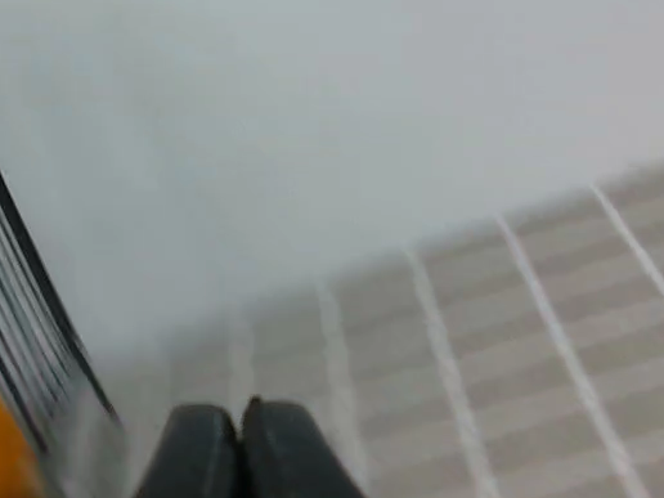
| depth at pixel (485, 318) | 55 centimetres. |
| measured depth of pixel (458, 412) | 49 centimetres. |
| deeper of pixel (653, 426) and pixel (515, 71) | Pixel (515, 71). |
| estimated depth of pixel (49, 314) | 54 centimetres. |
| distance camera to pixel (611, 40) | 57 centimetres. |
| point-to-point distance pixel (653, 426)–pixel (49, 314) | 27 centimetres. |
